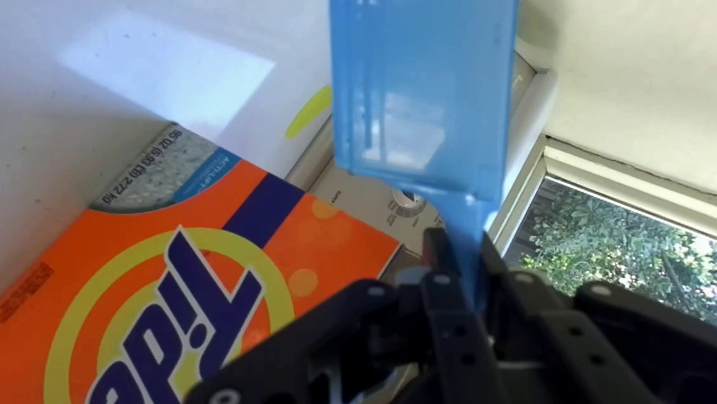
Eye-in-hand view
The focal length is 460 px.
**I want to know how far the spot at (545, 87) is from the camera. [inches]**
23.4

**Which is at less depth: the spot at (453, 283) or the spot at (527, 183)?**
spot at (453, 283)

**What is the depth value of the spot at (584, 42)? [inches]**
24.7

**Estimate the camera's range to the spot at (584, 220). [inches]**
105.8

